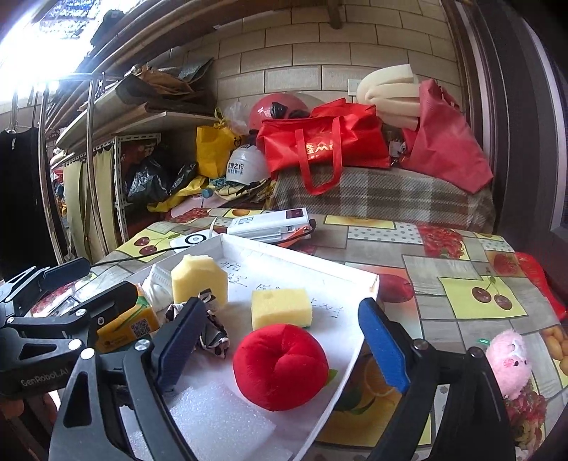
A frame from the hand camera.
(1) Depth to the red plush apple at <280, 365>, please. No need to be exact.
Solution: Roughly 121 millimetres.
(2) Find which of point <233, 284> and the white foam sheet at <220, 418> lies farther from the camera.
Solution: Point <233, 284>.
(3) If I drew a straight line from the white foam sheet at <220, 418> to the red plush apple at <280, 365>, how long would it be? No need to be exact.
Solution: 52 millimetres
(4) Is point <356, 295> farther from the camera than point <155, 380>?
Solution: Yes.
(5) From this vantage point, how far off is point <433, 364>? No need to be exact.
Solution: Depth: 55 millimetres.
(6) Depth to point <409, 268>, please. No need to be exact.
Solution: That's 310 millimetres.
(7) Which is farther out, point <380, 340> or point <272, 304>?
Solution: Point <272, 304> is deeper.
